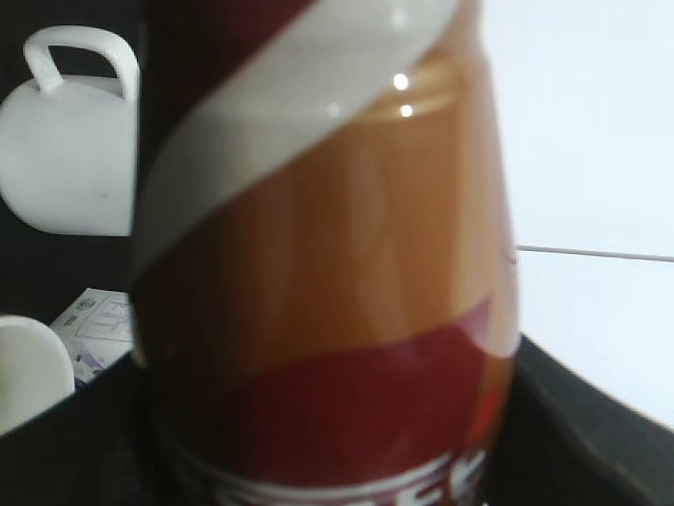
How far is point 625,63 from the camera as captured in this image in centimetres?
24.5

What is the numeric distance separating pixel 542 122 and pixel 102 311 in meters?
0.236

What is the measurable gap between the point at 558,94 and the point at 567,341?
0.131 m

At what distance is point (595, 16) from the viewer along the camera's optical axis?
241 mm

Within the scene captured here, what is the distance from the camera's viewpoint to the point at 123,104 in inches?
7.70

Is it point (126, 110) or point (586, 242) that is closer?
point (126, 110)

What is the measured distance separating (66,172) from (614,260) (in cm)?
26.2

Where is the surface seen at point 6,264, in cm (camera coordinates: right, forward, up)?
(-14.7, 23.0, -1.3)

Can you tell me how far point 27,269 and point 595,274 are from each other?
28.0 cm

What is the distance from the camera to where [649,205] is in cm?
26.1

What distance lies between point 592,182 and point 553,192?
0.061ft

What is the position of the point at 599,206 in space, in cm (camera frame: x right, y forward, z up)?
(13.2, 26.4, 1.4)

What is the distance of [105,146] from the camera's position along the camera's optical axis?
19.8 centimetres

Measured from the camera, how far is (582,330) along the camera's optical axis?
11.06 inches

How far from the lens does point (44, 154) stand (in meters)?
0.205

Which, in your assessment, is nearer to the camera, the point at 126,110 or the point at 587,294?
the point at 126,110

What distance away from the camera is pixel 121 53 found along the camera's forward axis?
18.4cm

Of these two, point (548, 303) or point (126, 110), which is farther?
point (548, 303)

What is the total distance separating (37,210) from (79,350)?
66mm

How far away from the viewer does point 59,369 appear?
166 millimetres

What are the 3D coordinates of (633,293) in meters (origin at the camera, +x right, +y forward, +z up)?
(0.154, 0.273, -0.031)
